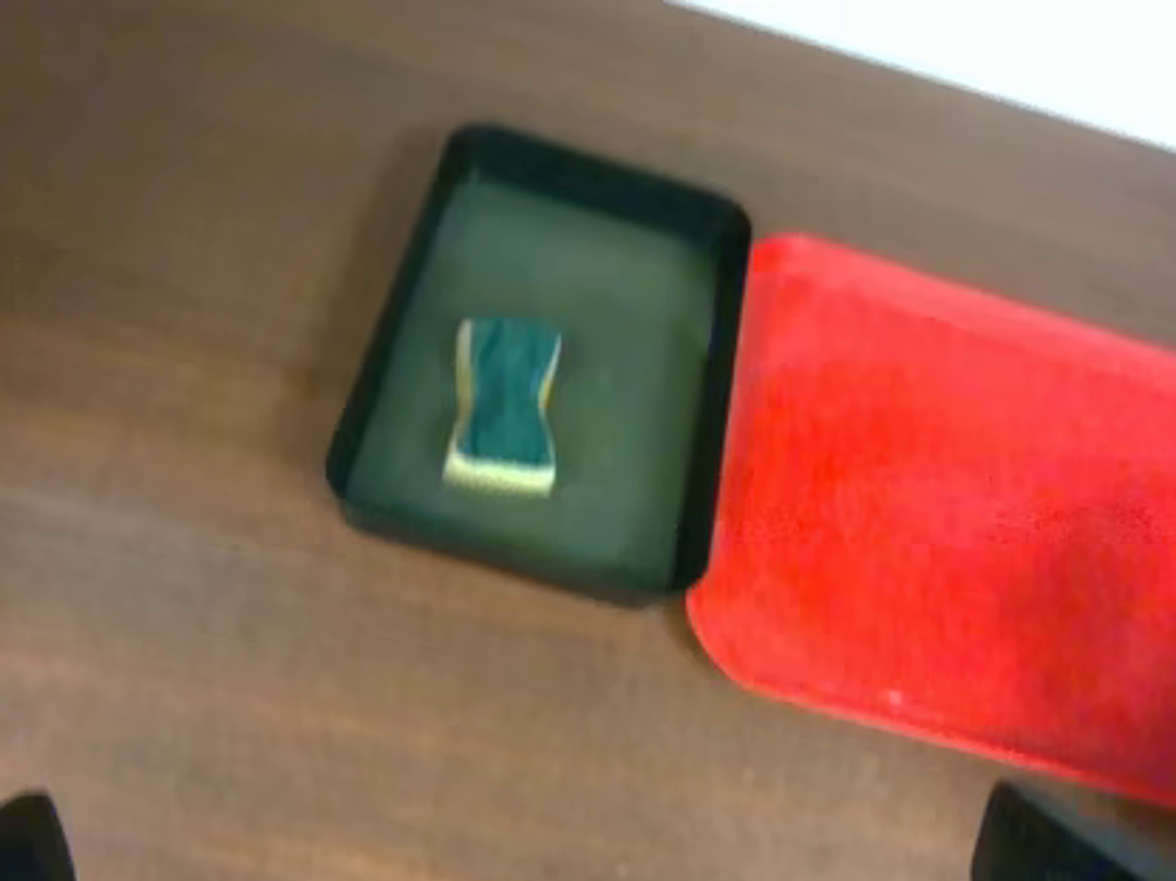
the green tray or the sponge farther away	green tray
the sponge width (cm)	4.5
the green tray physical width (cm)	19.4
